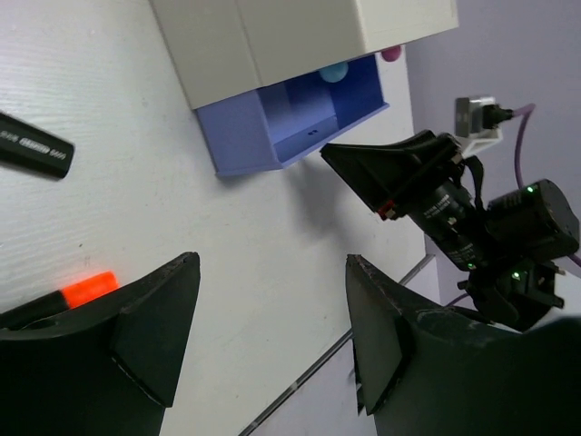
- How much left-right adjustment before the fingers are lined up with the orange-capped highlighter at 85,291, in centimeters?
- left 11.8 cm
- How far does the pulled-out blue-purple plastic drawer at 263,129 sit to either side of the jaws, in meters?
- left 0.011 m
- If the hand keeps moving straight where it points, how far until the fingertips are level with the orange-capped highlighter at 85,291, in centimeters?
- approximately 2.4 cm
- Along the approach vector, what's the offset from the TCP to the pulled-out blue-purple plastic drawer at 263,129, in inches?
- approximately 5.5 in
